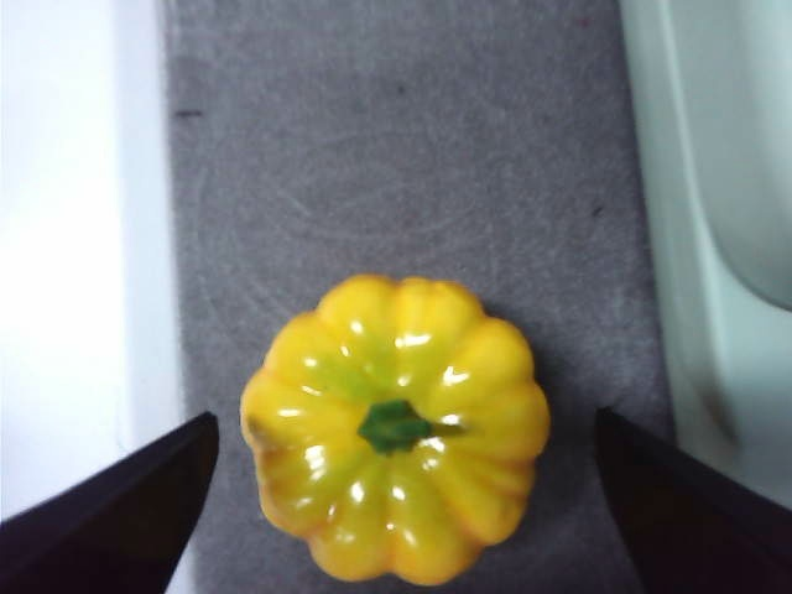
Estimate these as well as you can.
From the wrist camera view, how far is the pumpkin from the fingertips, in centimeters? 0.6 cm
